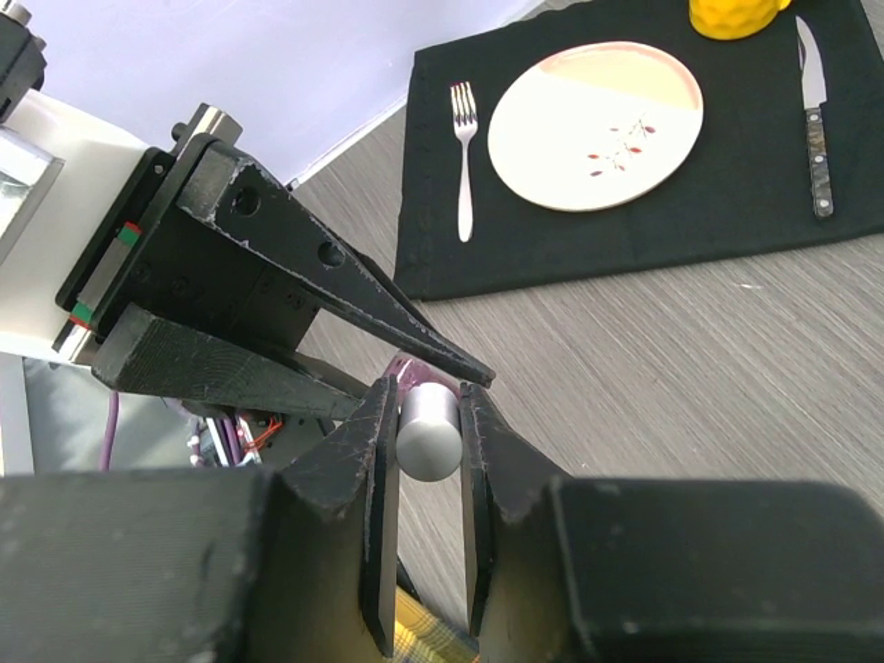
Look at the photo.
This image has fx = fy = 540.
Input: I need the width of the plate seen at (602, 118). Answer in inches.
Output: roughly 8.1 inches
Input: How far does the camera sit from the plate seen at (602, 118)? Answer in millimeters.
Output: It's 543 millimeters away.
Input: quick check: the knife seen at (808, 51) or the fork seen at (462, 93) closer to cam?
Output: Going with the knife.
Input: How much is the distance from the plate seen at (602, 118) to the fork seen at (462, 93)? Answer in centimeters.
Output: Around 16.6 centimeters, point to point.
